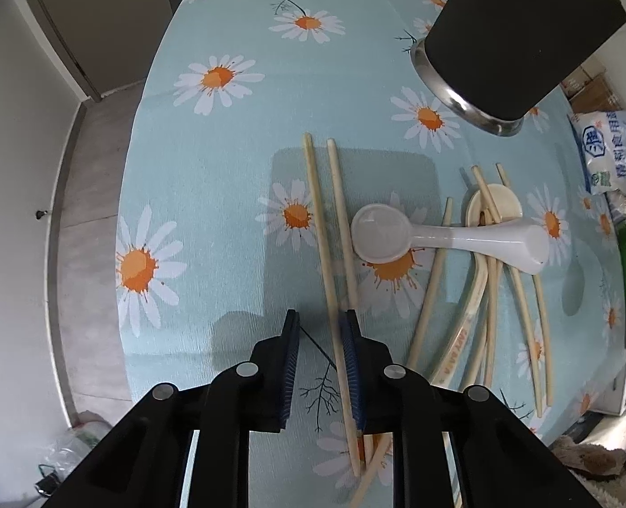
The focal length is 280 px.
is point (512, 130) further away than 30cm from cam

no

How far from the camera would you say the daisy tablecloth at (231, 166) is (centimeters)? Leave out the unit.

14.1

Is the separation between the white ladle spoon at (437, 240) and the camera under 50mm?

no

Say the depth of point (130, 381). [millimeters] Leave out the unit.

113

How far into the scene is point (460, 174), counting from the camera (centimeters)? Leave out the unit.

15.6

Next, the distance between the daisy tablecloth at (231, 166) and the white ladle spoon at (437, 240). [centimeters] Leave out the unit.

11.7

